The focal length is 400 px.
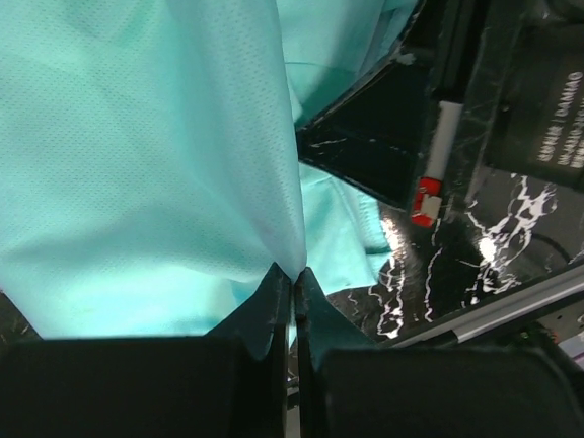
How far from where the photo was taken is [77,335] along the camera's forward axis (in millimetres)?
205

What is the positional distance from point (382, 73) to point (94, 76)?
11.6 cm

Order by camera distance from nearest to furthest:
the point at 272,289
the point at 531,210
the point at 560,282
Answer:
the point at 272,289 < the point at 531,210 < the point at 560,282

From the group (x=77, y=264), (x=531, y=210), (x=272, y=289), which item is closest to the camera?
(x=272, y=289)

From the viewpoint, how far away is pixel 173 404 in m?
0.030

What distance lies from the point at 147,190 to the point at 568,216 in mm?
346

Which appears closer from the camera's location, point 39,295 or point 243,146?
point 243,146

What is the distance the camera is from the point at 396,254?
0.988ft

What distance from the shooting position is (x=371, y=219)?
251 millimetres

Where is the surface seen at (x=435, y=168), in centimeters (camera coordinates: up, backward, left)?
(1.9, -14.7, -5.4)

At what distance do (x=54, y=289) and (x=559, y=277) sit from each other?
432 millimetres

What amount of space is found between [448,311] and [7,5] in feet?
1.211

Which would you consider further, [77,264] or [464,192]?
[77,264]

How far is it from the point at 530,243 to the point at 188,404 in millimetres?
383

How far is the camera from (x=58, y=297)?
188 millimetres

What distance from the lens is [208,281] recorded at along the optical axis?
0.204 meters

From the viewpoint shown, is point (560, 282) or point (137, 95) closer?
point (137, 95)

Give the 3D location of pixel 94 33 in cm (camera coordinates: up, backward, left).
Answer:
(6.9, -14.9, 7.4)

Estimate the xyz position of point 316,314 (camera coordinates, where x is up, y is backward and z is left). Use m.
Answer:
(-0.022, -0.093, -0.006)

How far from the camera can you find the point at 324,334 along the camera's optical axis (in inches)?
3.18

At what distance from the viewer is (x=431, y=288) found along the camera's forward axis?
13.24 inches

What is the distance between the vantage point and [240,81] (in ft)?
0.398

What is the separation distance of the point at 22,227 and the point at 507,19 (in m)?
0.201
